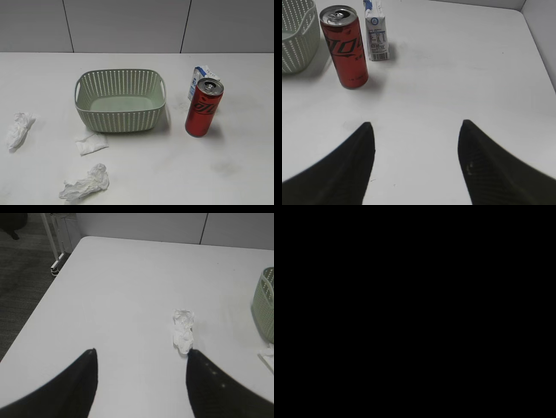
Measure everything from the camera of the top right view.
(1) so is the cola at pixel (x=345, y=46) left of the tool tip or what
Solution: yes
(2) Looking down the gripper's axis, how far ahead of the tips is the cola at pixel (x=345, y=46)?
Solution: around 227 millimetres
